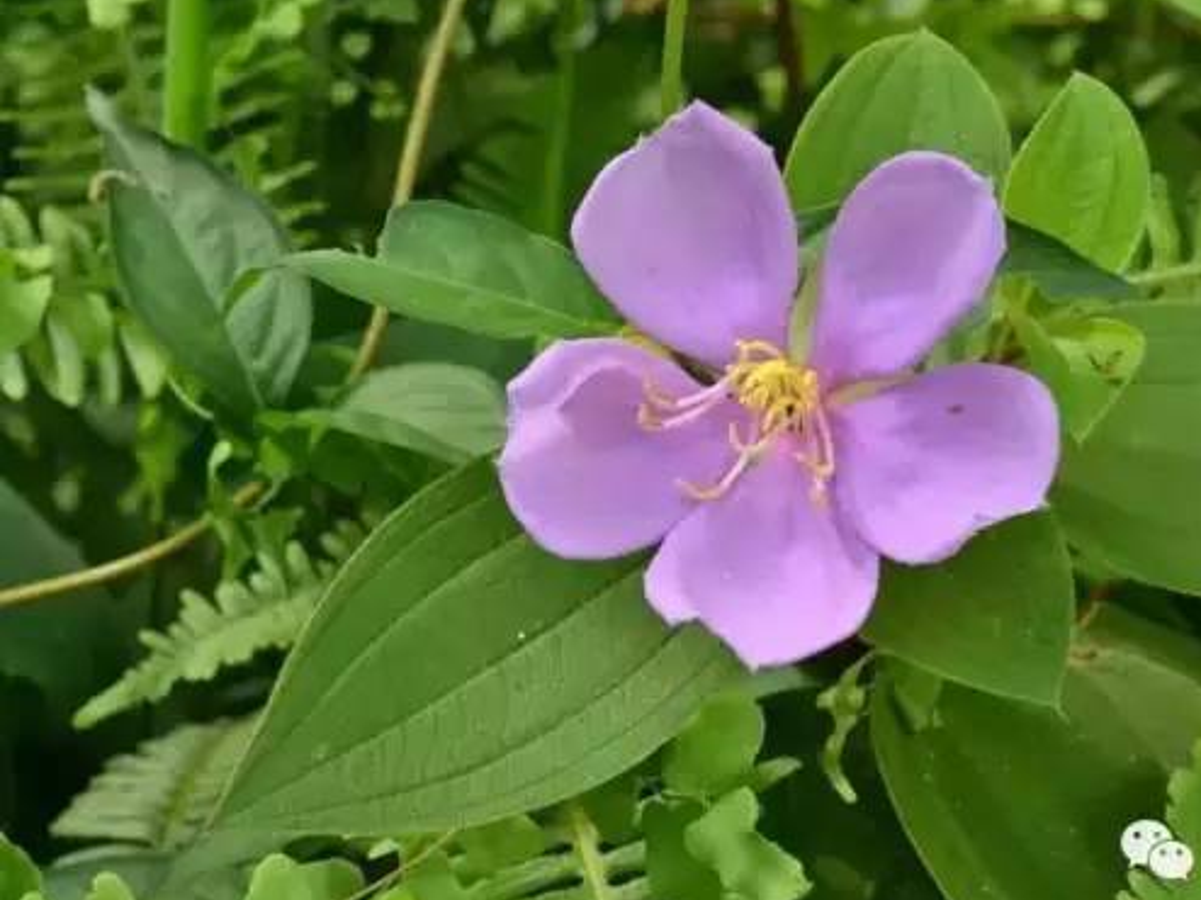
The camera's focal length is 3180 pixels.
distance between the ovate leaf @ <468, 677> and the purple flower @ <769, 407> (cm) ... 4.3
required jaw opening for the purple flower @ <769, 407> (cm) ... 5.8
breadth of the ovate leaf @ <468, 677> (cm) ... 3.5
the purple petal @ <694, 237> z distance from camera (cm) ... 33.3
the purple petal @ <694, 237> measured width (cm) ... 2.2
